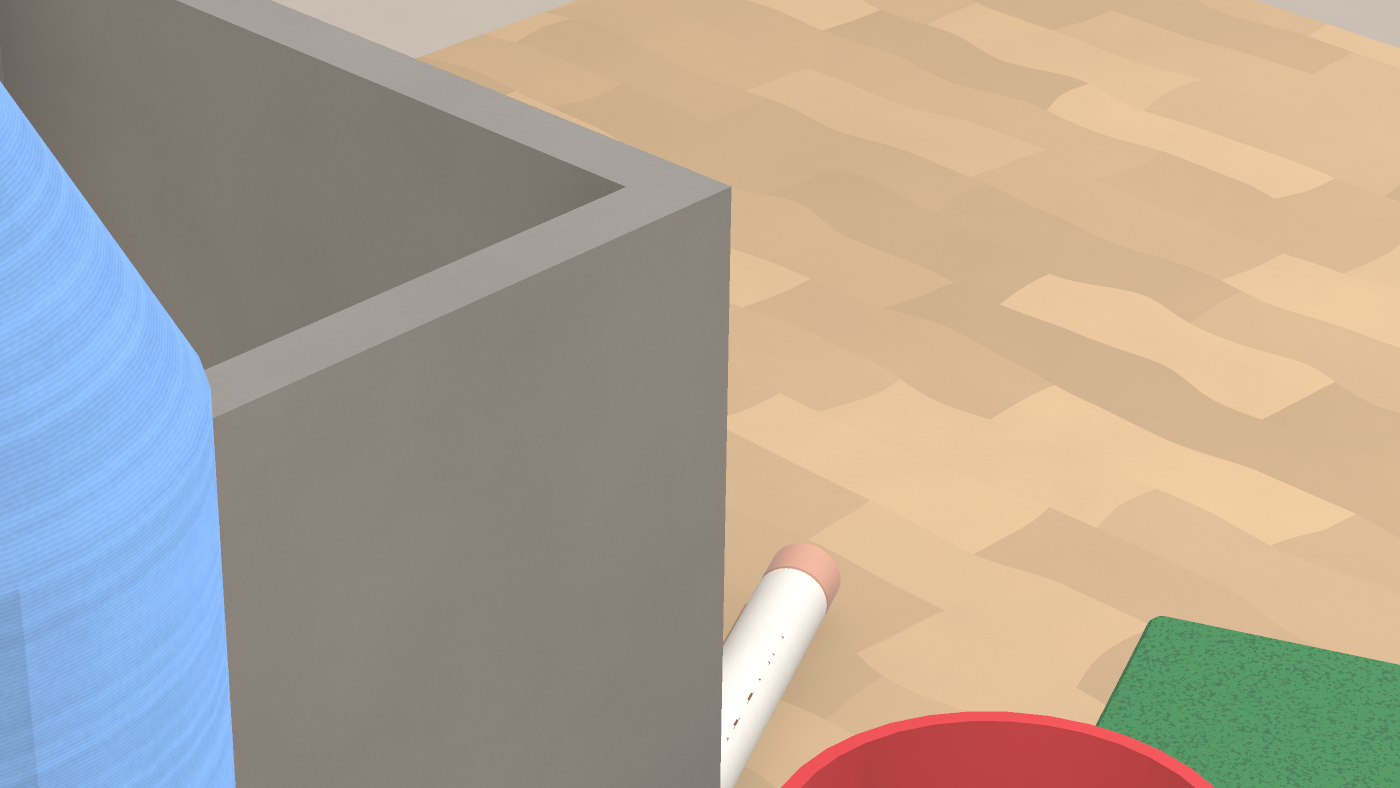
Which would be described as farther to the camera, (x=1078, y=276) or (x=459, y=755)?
(x=1078, y=276)

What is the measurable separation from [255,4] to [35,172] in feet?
0.95

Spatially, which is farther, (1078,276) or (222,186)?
(1078,276)

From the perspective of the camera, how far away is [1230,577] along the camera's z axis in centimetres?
79.6

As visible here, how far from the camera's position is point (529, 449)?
0.56 metres

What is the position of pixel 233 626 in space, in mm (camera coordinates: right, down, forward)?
(-71, 35, 524)

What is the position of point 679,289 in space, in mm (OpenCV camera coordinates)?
(-3, -17, 578)

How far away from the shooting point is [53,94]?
0.69 metres

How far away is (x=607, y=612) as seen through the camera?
1.946 ft

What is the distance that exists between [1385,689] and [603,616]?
194 millimetres

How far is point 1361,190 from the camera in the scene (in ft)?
3.22

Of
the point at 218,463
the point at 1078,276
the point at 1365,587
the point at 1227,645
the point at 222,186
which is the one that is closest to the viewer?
the point at 218,463

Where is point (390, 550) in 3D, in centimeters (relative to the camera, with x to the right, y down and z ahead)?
(-4.9, 2.5, 54.5)

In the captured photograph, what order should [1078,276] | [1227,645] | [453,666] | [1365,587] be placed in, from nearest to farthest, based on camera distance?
1. [453,666]
2. [1227,645]
3. [1365,587]
4. [1078,276]

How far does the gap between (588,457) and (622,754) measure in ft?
0.21

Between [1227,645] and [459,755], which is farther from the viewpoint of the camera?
[1227,645]

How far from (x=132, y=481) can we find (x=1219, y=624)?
0.46 m

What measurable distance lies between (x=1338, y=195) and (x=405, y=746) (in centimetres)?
48.7

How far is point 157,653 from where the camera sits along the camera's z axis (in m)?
0.37

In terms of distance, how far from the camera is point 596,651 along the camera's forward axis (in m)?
0.59

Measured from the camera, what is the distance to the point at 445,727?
1.873ft

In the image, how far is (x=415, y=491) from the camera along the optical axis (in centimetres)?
54.5

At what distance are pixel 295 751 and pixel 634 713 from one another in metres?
0.08
